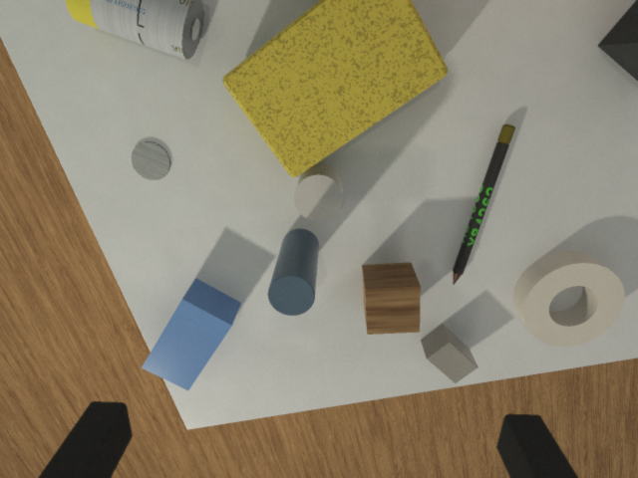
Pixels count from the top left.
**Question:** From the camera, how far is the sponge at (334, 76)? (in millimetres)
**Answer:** 221 mm

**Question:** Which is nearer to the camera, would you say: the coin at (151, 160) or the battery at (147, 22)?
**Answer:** the battery

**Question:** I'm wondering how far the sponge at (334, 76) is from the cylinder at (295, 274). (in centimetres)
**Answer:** 10.7 cm

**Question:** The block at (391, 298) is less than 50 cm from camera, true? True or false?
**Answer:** true

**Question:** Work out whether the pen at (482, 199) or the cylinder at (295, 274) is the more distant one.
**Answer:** the pen

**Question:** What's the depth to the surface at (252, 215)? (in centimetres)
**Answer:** 28.8 cm

